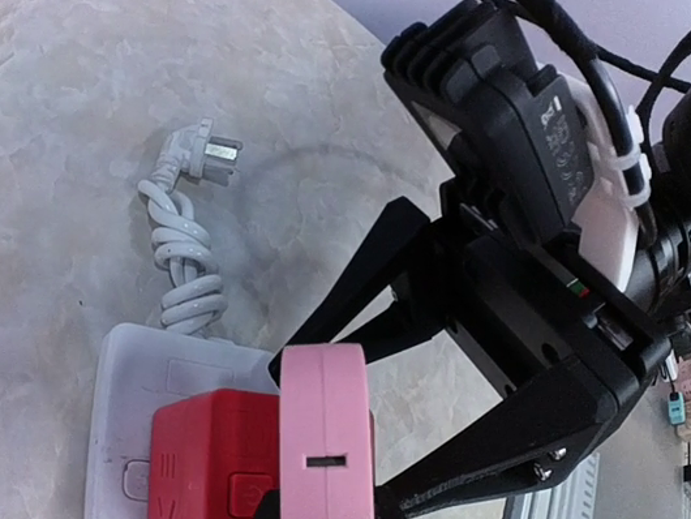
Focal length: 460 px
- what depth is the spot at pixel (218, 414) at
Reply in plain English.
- I'd estimate 116 mm.
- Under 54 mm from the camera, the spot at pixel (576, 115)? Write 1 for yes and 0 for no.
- 0
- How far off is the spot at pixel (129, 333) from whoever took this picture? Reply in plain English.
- I'd estimate 164 mm.
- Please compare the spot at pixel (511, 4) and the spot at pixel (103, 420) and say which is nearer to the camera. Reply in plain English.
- The spot at pixel (511, 4) is nearer the lens.
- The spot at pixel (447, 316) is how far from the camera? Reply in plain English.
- Around 183 mm.
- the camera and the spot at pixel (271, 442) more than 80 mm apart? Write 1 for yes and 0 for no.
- 1
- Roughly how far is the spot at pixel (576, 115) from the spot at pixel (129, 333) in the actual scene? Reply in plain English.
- About 164 mm.
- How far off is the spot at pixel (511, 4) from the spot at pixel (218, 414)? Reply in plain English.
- Around 119 mm, point to point.
